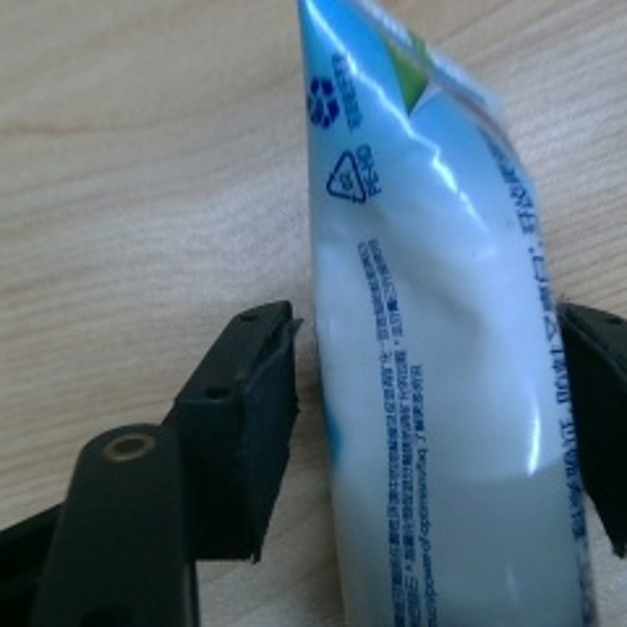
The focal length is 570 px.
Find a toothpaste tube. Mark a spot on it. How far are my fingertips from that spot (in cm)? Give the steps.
Where the fingertips would meet: at (419, 351), depth ≈ 11.4 cm
Toothpaste tube: at (458, 489), depth ≈ 7.0 cm
Forward = object depth - fingertip depth = 7.0 - 11.4 = -4.4 cm
Right of the fingertips ≈ 0.1 cm
Down from the fingertips ≈ 1.4 cm
Total distance = √(forward² + right² + down²) = √((-4.4)² + 0.1² + 1.4²) = 4.6 cm
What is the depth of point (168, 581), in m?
0.049
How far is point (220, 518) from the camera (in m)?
0.073
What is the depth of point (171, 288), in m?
0.119
